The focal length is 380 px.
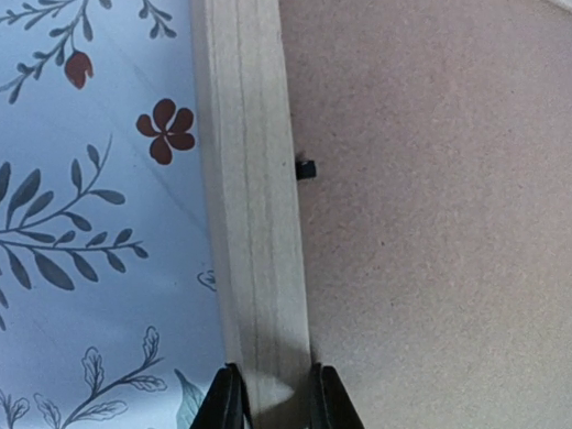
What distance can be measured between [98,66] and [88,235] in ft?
0.15

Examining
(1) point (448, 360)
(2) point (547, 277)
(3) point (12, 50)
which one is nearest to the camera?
(3) point (12, 50)

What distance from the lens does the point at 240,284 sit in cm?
8.9

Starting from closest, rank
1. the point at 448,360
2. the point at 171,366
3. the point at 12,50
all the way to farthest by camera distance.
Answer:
the point at 12,50, the point at 171,366, the point at 448,360

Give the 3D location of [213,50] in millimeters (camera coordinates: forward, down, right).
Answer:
(84, -40, -17)

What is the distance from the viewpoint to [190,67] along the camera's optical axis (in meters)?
0.10

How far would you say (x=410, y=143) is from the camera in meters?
0.12

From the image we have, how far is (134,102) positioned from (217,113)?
2.7cm

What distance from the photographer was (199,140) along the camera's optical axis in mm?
100

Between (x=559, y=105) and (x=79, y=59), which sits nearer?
(x=79, y=59)

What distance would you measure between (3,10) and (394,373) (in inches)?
6.92

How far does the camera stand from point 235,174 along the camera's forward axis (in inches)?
3.43

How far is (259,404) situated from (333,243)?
5.4 centimetres

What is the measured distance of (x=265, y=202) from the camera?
90 millimetres

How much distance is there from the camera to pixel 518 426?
0.17m

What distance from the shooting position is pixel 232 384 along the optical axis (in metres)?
0.08

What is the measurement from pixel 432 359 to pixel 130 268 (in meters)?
0.12

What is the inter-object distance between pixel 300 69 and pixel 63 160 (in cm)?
7.2

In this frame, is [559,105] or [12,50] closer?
[12,50]

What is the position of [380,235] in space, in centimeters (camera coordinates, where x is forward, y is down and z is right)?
(11.9, 0.7, 3.0)

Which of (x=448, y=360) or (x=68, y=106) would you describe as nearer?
(x=68, y=106)

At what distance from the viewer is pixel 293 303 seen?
93mm

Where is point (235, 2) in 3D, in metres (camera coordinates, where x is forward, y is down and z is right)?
(0.084, -0.054, -0.013)
